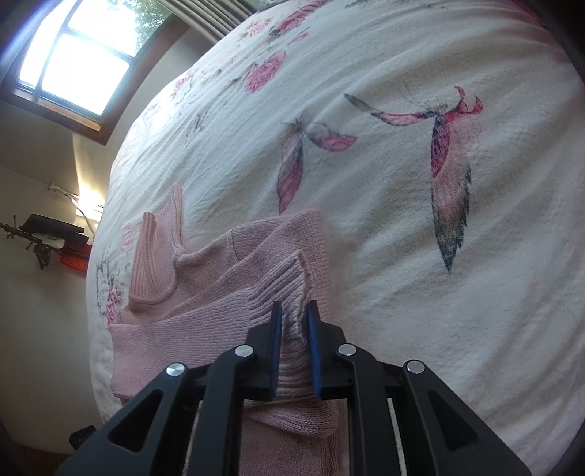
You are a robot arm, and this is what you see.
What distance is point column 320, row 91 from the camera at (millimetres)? 159 mm
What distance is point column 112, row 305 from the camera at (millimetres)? 389 mm
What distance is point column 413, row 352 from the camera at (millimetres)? 108 mm
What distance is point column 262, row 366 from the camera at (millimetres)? 75 mm
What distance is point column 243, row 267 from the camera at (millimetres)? 188 mm
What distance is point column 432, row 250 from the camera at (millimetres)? 111 mm
